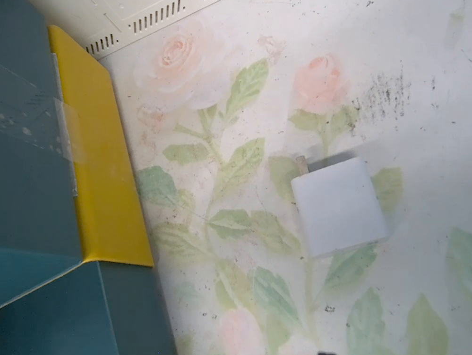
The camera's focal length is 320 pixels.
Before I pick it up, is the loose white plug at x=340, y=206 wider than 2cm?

yes

